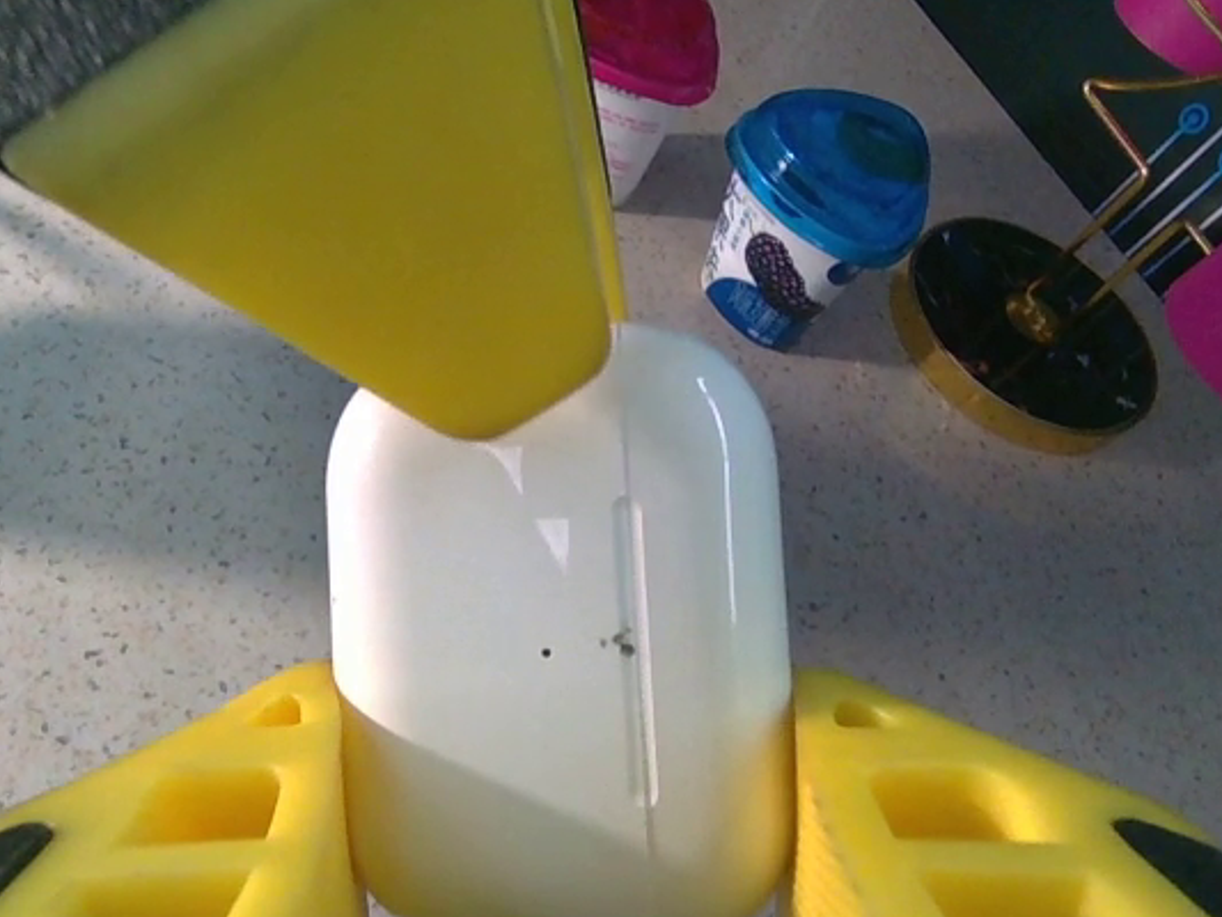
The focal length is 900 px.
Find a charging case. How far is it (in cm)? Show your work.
Location: (562, 610)
Edge pixels: (332, 638), (786, 623)
Size in the image = sqrt((786 - 332)^2 + (638 - 623)^2) = 454 px
Physical size: about 4.2 cm
Depth = focal length * physical size / size in the image = 900 * 4.2 / 454 = 8.3 cm
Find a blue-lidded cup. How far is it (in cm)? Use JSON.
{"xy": [831, 163], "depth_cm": 39.8}
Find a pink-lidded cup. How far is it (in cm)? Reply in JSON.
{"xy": [647, 21], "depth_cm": 43.3}
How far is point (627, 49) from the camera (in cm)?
42.4
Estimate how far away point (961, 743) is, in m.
0.072
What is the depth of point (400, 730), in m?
0.078
